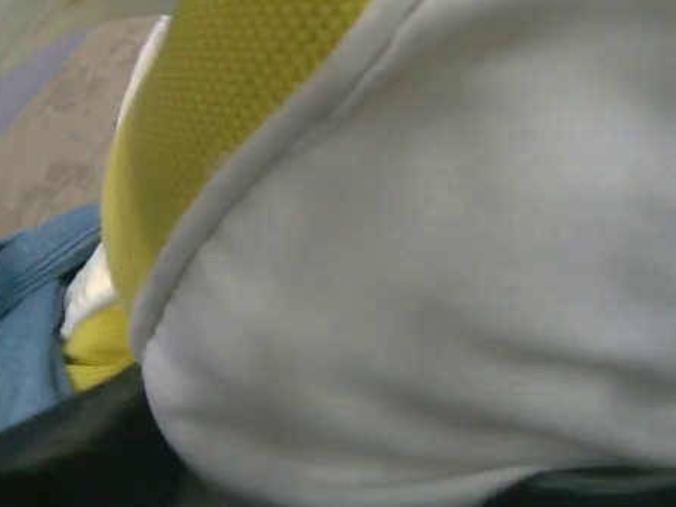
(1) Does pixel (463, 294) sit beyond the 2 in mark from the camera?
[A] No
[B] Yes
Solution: B
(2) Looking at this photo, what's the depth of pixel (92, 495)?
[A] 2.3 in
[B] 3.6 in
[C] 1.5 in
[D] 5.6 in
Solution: B
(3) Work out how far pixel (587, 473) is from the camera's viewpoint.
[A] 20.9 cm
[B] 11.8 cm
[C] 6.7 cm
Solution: C
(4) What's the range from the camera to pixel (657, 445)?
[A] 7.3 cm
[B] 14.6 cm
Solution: A
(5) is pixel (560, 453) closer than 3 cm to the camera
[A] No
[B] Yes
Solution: A
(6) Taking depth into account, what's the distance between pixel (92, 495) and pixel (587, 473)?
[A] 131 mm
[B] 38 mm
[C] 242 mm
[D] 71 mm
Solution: D
